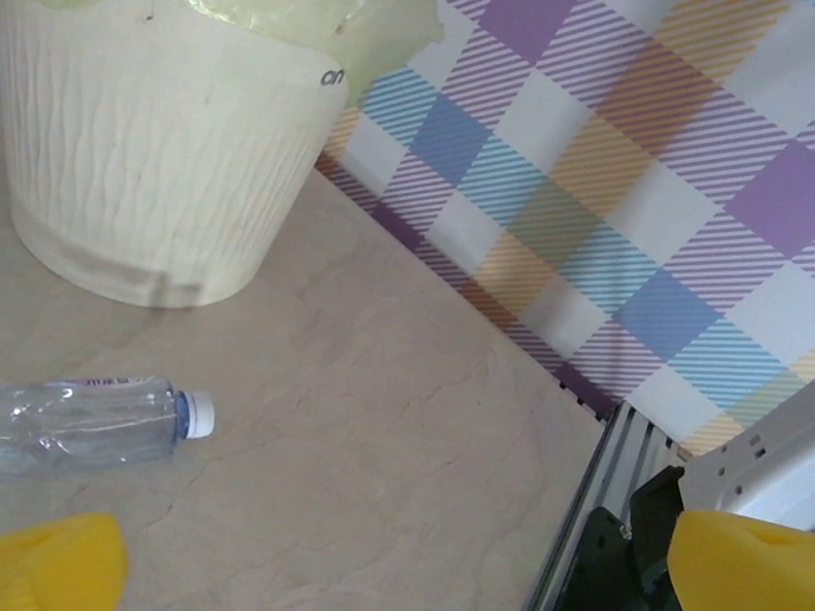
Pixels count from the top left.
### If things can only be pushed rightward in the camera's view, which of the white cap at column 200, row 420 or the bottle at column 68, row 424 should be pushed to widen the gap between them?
The white cap.

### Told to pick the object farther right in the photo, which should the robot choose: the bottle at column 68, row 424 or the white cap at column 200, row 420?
The white cap.

